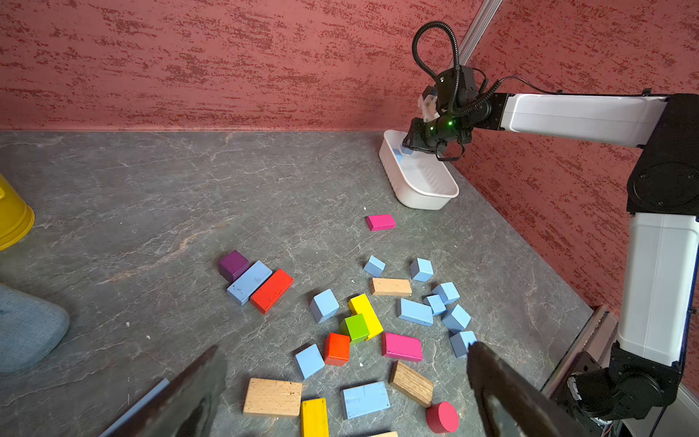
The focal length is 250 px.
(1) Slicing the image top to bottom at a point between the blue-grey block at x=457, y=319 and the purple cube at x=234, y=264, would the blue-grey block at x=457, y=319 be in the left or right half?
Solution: right
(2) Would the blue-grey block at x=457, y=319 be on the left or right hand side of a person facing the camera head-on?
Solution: left
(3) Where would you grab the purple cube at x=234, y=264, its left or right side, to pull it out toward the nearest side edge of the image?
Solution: left
